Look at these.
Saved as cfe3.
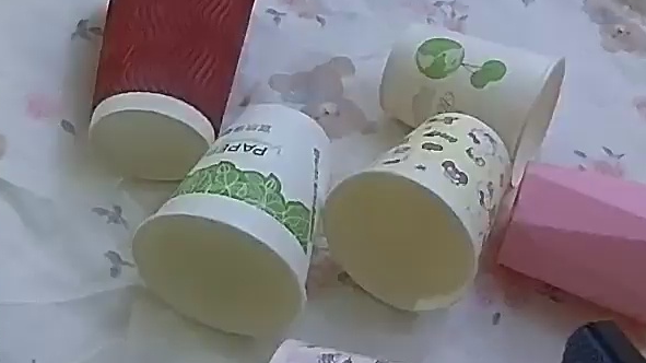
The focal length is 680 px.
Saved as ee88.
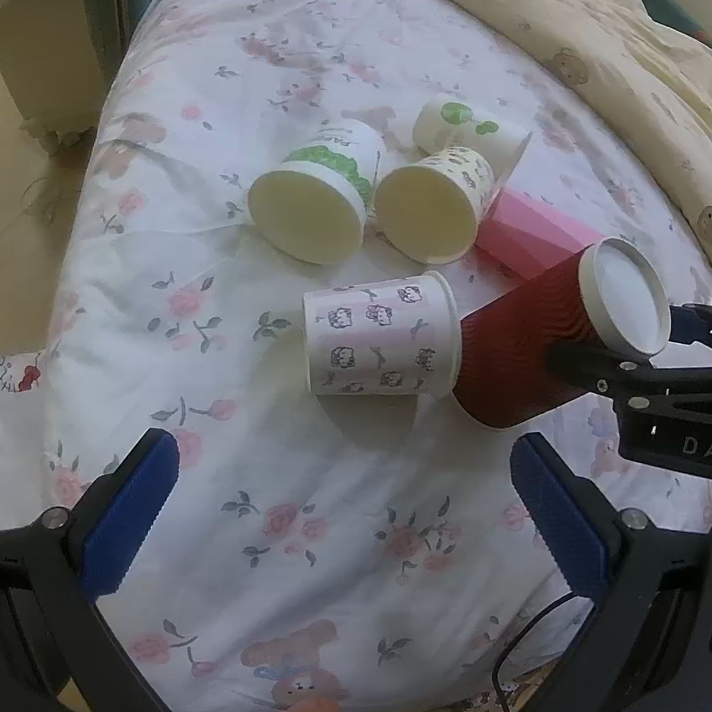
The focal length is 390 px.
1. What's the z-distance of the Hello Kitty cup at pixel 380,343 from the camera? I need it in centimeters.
18.2 cm.
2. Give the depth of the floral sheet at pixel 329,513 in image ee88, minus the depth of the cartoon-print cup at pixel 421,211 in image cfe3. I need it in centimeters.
-6.4 cm.
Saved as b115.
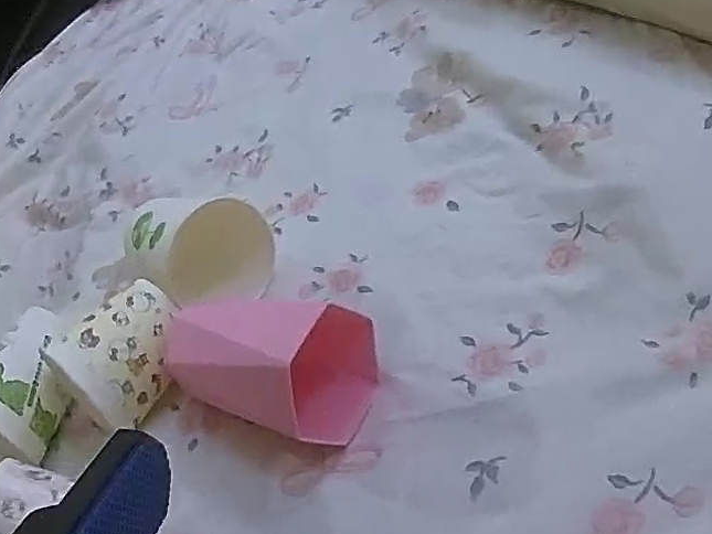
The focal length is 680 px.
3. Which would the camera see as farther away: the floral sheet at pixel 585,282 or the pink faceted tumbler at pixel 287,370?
The floral sheet.
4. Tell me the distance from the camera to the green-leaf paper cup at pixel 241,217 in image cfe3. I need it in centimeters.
24.3 cm.
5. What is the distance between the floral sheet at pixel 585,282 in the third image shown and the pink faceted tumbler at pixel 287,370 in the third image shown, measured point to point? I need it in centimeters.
15.1 cm.
